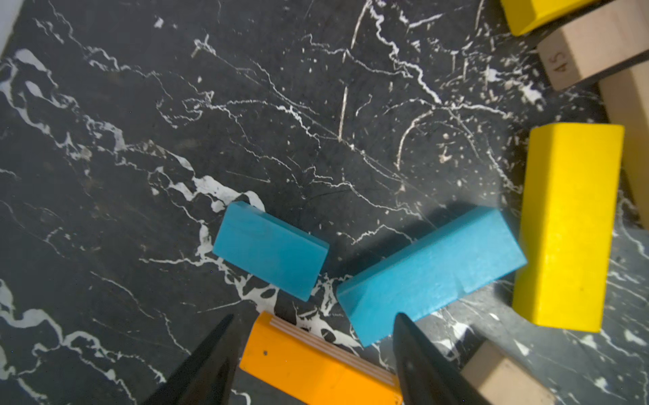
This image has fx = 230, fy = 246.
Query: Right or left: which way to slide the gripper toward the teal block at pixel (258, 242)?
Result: left
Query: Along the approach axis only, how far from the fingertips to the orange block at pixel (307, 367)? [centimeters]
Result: 0.8
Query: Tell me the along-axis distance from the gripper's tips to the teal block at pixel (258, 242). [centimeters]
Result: 3.8
